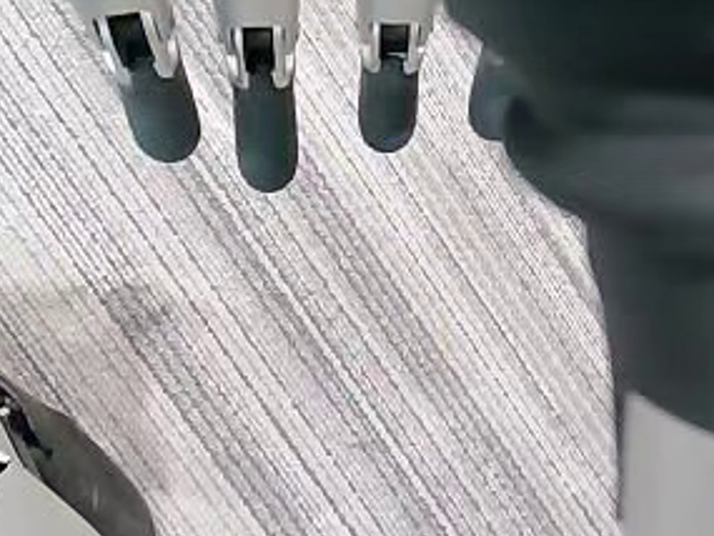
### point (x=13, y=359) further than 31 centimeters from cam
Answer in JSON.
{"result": true}

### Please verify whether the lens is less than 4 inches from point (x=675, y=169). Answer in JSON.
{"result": true}

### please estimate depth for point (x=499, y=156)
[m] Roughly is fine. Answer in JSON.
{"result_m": 0.53}

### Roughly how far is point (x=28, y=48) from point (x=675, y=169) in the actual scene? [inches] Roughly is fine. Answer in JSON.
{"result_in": 18}

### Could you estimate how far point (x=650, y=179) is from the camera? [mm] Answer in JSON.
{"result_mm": 56}

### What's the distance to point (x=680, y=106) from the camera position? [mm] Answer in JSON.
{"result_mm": 54}

